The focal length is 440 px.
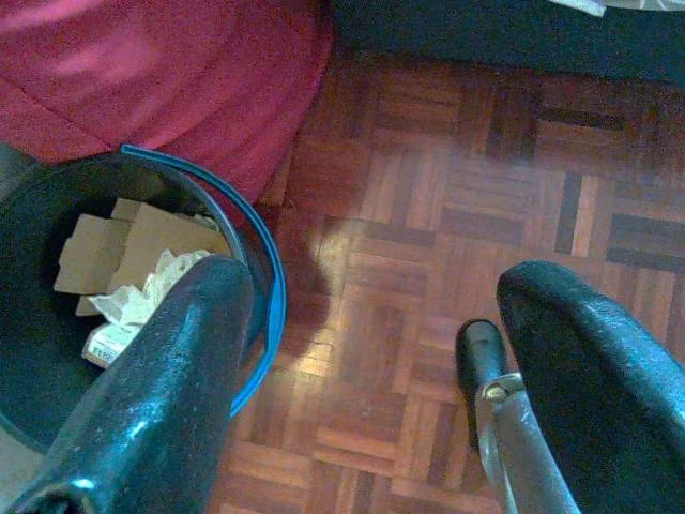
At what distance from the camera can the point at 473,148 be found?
0.674 metres

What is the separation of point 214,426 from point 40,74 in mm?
381

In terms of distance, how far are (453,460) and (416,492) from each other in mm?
72

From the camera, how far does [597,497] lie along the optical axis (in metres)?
0.068

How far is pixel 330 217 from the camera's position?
696mm

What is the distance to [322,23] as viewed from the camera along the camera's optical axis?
0.628m

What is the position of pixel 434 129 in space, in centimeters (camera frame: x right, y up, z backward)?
(14.4, 20.1, -68.4)

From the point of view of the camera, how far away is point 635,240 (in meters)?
0.636

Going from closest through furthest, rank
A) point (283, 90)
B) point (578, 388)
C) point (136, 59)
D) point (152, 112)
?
point (578, 388) < point (136, 59) < point (152, 112) < point (283, 90)

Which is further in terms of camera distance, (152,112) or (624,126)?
(624,126)

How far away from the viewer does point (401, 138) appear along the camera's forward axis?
690 millimetres

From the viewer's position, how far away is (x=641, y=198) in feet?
2.097

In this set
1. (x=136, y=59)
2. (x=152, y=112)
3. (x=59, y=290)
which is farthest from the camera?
(x=59, y=290)

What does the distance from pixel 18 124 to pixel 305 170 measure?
15.59 inches

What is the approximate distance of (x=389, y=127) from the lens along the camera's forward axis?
0.694 m

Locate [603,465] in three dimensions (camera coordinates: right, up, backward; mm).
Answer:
(40, -32, -66)

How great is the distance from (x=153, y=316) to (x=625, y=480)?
0.250ft

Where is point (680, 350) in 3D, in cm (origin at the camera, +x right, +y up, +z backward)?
(48.5, -13.6, -61.5)

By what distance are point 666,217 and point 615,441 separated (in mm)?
724

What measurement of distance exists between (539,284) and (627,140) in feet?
2.322

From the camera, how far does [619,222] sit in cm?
64.1

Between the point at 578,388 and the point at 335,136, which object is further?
the point at 335,136

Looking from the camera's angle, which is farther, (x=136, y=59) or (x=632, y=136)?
(x=632, y=136)
